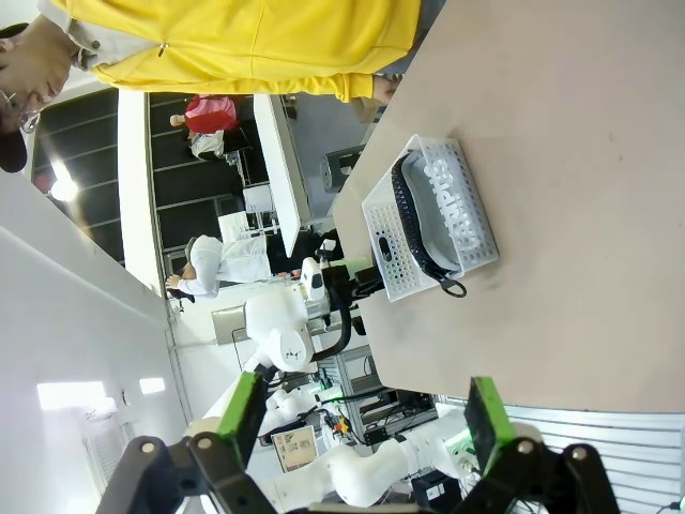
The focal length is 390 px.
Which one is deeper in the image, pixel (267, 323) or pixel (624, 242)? pixel (267, 323)
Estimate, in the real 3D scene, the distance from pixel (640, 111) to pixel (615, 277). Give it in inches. 6.6in
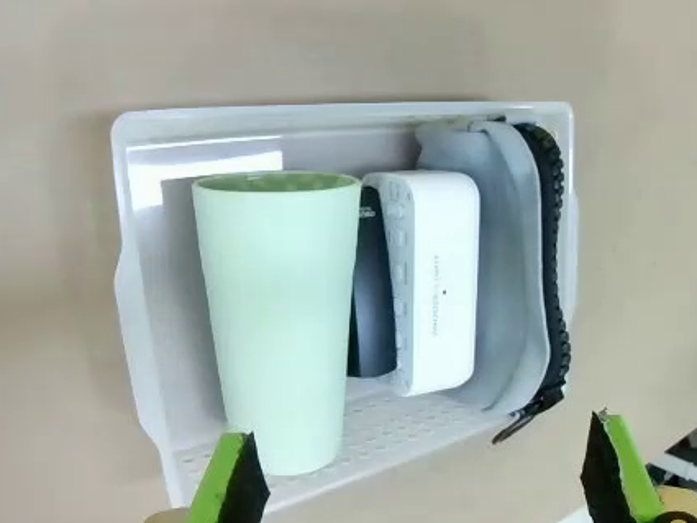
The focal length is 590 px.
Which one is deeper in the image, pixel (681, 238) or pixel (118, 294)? pixel (681, 238)
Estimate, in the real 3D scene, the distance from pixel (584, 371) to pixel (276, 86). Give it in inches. 13.4in
